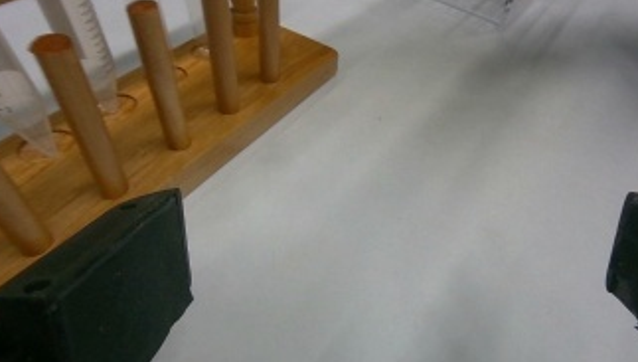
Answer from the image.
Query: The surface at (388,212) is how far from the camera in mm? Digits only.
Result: 181
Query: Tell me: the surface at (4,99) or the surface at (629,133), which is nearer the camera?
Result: surface at (4,99)
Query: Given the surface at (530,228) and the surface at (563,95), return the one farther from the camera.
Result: surface at (563,95)
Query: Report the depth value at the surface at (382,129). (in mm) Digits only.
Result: 217
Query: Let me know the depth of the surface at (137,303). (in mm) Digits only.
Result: 73
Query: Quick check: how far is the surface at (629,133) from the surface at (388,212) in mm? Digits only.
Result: 154
